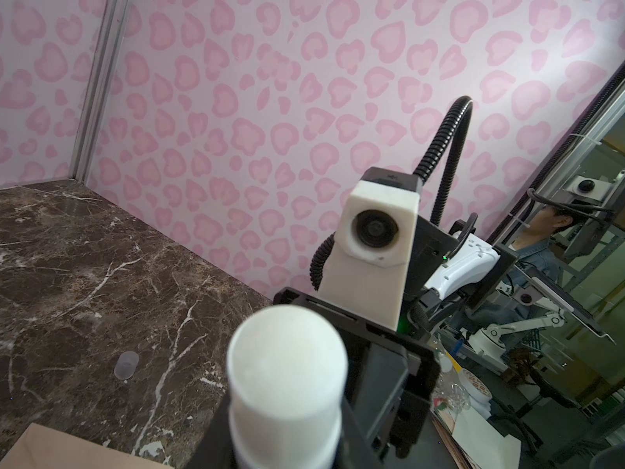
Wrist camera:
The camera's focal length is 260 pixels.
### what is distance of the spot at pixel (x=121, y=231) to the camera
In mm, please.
564 mm

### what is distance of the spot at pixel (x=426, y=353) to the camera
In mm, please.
158 mm

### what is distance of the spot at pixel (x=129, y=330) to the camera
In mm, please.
394 mm

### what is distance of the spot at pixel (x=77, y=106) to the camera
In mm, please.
575 mm

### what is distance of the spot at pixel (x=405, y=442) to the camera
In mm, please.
163 mm

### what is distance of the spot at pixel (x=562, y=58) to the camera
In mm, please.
601 mm

